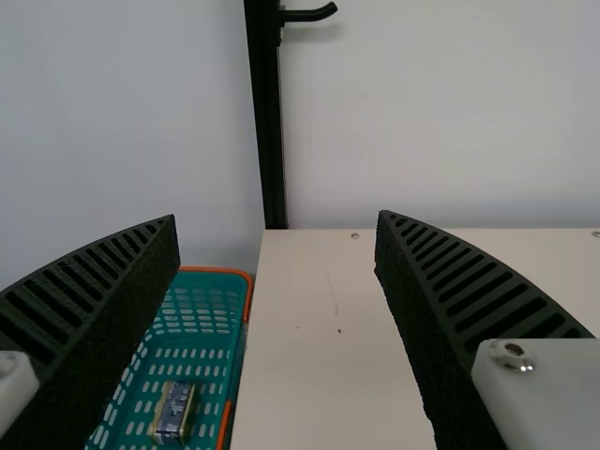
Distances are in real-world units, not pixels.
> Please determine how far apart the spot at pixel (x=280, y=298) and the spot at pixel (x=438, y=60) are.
17.0 inches
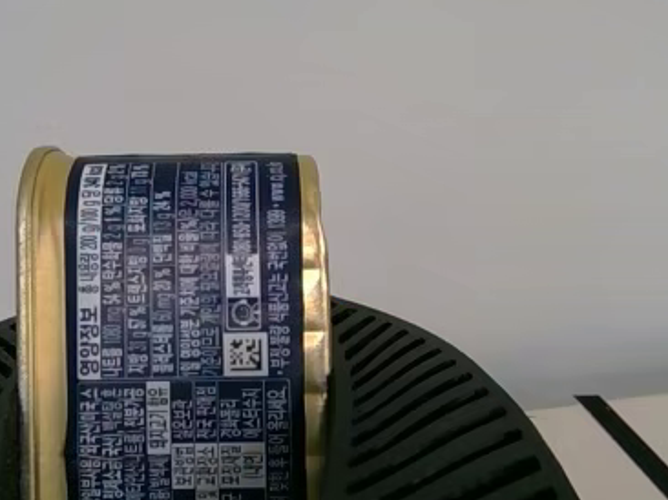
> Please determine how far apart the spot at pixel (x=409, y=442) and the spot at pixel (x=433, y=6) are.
15.2 inches
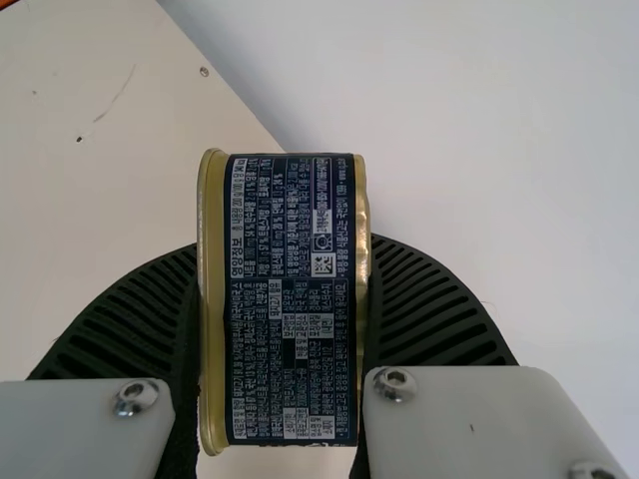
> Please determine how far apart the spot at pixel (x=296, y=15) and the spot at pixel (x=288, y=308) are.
20.4 inches
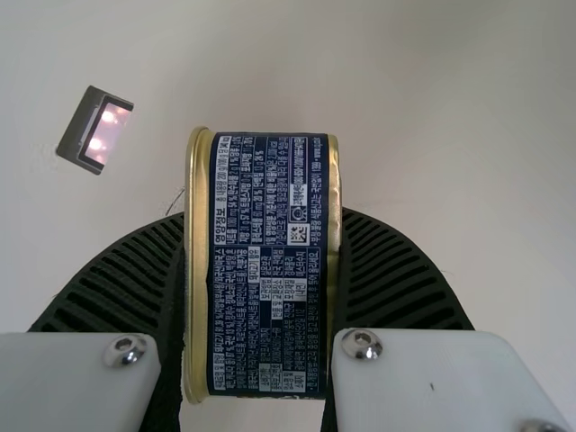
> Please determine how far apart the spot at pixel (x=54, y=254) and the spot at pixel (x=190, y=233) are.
8.6 inches
